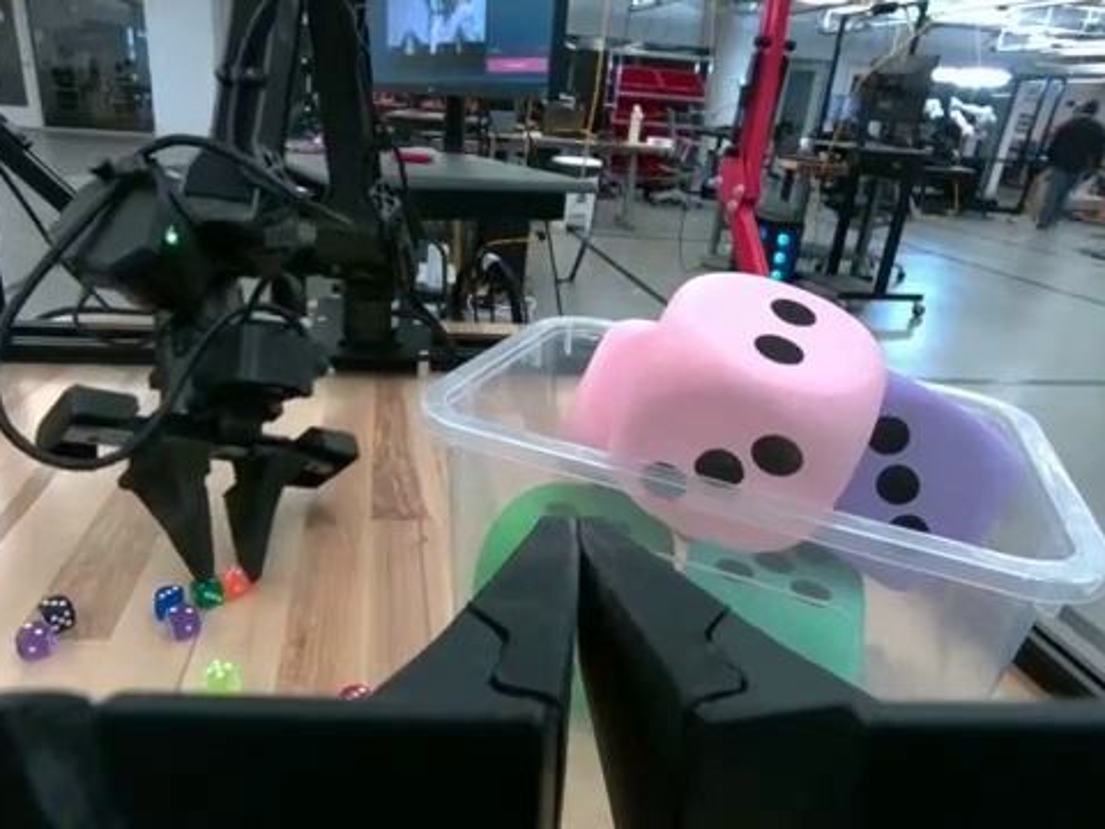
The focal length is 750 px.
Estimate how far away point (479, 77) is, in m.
1.090
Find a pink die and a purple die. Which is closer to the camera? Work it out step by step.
Pink die: pixel (735, 392), depth ≈ 24.9 cm
Purple die: pixel (940, 464), depth ≈ 31.3 cm
Depths: 24.9 < 31.3
Closer to the camera: pink die
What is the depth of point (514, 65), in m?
1.037
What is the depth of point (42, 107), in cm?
503.9
